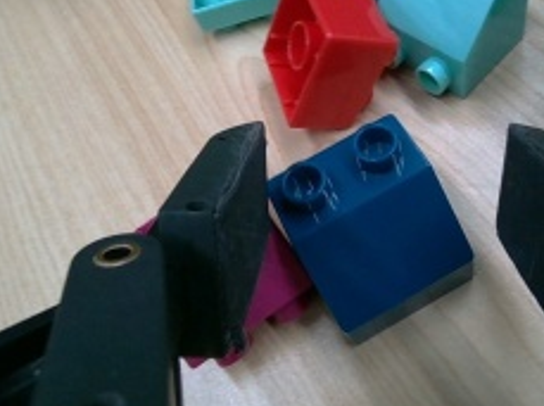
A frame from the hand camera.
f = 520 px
**Question:** Would someone who claims the dark blue block at x=374, y=233 lies left of the image centre be mistaken?
**Answer:** yes

**Question:** Should the camera pan right to bring the dark blue block at x=374, y=233 to the centre of the shot?
**Answer:** yes

